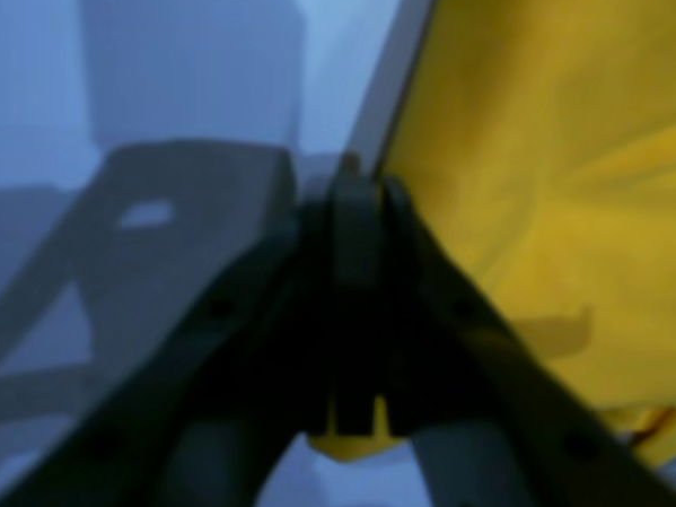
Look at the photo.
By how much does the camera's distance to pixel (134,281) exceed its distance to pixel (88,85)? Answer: 23 mm
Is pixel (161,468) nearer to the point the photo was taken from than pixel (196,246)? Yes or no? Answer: yes
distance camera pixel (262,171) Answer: 130 mm
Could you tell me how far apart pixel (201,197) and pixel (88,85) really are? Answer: 30 mm
